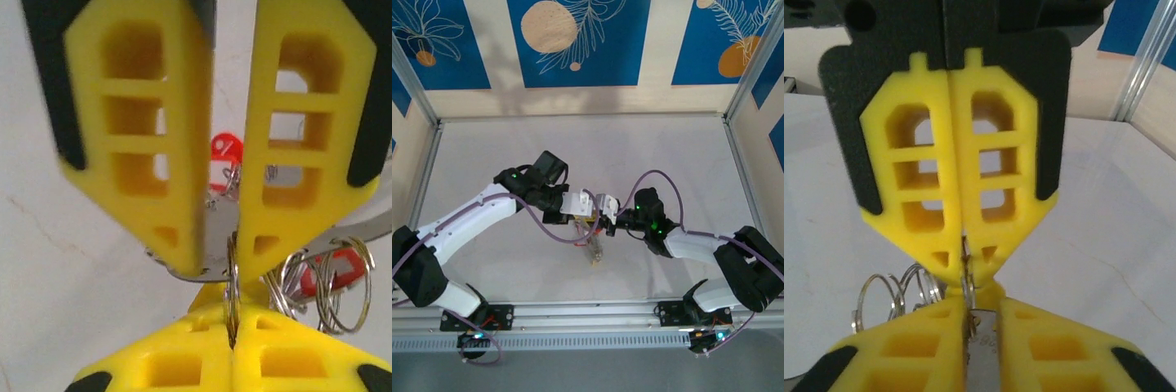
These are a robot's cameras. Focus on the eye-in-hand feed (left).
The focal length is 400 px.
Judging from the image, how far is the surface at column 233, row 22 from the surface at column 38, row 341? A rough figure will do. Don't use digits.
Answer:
twenty-seven centimetres
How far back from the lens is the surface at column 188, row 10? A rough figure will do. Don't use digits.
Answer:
seven centimetres
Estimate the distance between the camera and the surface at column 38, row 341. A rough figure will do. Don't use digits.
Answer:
thirty centimetres
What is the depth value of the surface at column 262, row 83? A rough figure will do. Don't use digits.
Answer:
six centimetres
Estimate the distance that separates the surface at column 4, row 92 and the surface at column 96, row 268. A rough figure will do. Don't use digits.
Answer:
sixteen centimetres
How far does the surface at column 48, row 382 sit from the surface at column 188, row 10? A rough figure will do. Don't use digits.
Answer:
thirty centimetres
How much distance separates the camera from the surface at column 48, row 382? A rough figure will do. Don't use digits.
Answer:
thirty centimetres
